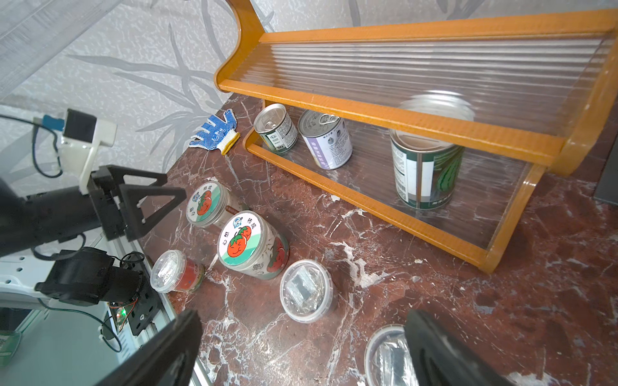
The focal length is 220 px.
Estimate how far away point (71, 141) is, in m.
0.252
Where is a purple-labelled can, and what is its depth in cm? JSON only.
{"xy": [323, 129], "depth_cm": 34.1}
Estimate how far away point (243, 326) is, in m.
0.349
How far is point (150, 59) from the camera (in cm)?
61.1
